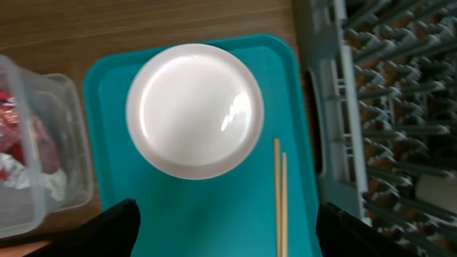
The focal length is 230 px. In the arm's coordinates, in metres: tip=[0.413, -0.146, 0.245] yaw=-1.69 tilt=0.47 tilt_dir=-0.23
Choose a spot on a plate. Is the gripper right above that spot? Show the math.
Plate: at (194, 108)
Going straight down, the gripper lands at: (219, 155)
Gap right in the image ≈ -0.036 m
Gap up in the image ≈ 0.068 m
Image right, in the arm's axes = (cos(yaw), sin(yaw)) = (cos(-1.69), sin(-1.69)) = (-0.119, -0.993)
Image up, in the arm's axes = (-sin(yaw), cos(yaw)) = (0.993, -0.119)
Move = gap right × image right + gap up × image up = -0.036 × (-0.119, -0.993) + 0.068 × (0.993, -0.119) = (0.072, 0.028) m
New position = tip + move = (0.413, -0.146) + (0.072, 0.028) = (0.485, -0.118) m
Length of the move = √(0.072² + 0.028²) = 0.077 m
Lined up (within 0.02 m)? 0.077 ≥ 0.02, so no
